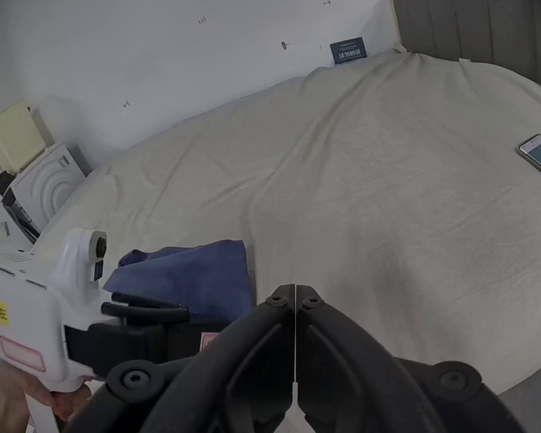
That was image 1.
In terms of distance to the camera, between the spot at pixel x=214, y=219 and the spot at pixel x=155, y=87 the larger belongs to the spot at pixel x=155, y=87.
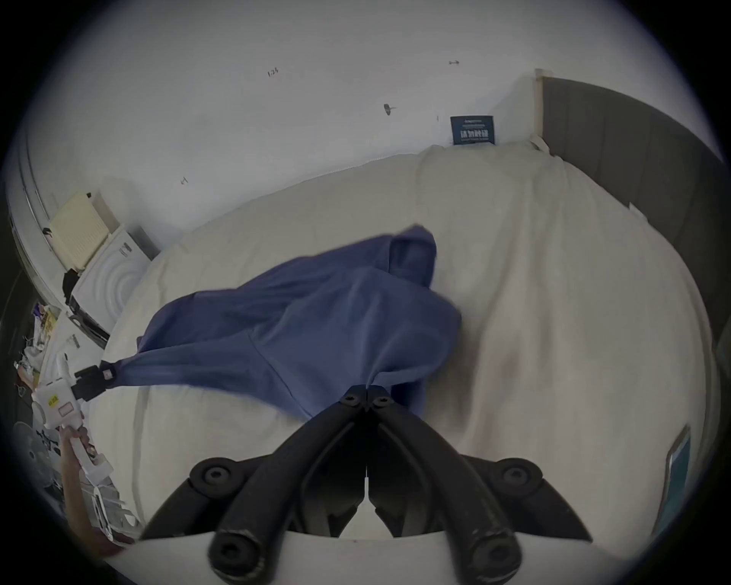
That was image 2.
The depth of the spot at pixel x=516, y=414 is 14.3 cm.
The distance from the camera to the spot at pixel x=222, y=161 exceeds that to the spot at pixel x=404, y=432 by 61.9 cm.
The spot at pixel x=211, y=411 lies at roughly 22.3 cm from the camera.
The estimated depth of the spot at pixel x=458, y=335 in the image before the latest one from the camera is 12.1 cm.
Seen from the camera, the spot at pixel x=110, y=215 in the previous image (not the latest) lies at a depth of 52.2 cm.
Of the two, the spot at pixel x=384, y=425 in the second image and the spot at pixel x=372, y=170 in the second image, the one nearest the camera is the spot at pixel x=384, y=425 in the second image.
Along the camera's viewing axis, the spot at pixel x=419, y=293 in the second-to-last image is 16.0 cm out.
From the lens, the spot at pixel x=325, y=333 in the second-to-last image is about 7.3 cm away.
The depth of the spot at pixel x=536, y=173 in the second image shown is 35.9 cm.
